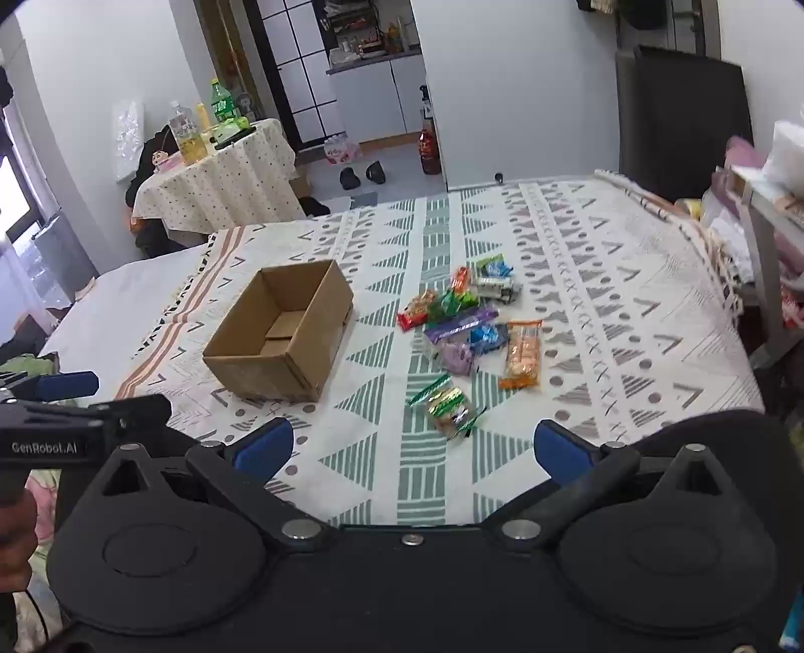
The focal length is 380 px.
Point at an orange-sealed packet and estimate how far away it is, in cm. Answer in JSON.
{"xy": [523, 361], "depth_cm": 44.3}
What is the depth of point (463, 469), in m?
0.390
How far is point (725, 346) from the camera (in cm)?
37.9
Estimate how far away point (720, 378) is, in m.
0.357
